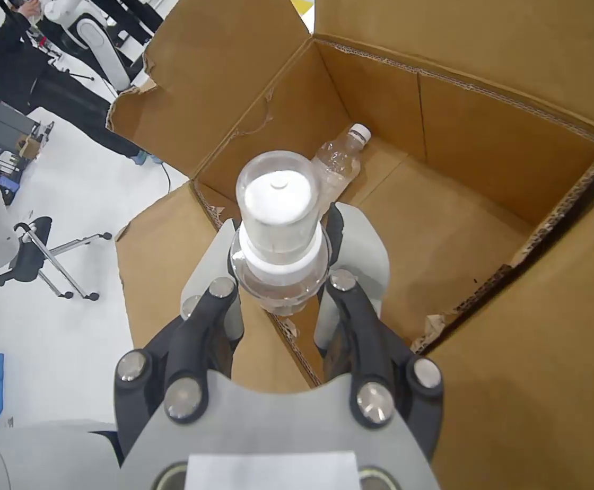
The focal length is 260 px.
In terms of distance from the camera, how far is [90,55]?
1.409 m

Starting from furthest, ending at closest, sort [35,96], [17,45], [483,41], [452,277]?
[35,96] > [17,45] > [452,277] > [483,41]

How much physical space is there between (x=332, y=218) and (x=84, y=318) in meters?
2.211

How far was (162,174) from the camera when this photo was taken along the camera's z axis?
6.210 feet

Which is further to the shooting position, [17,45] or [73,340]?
[73,340]

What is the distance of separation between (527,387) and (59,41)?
2318 mm

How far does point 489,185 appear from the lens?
25.9 cm

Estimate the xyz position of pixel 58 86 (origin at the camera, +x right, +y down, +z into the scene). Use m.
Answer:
(-1.235, -0.815, 1.127)

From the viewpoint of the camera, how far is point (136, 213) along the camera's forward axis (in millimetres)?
1836

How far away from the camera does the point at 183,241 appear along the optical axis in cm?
26.6

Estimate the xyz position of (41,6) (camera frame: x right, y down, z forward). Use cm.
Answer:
(-133.1, -123.6, 102.5)

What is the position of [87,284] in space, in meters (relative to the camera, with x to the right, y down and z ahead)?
(-1.533, 0.294, 1.768)

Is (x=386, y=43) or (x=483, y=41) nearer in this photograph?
(x=483, y=41)

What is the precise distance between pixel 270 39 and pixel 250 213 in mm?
291

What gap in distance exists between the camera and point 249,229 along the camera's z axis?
7.6 centimetres

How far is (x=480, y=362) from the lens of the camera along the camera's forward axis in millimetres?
132

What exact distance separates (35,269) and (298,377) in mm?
2026

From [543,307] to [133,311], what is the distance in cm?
31.0

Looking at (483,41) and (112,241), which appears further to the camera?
(112,241)

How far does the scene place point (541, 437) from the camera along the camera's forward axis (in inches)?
4.03

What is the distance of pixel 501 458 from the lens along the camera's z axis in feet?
0.355

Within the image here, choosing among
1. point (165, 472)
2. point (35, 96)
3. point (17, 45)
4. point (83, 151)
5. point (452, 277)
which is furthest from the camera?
point (83, 151)

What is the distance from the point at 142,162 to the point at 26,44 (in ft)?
3.445
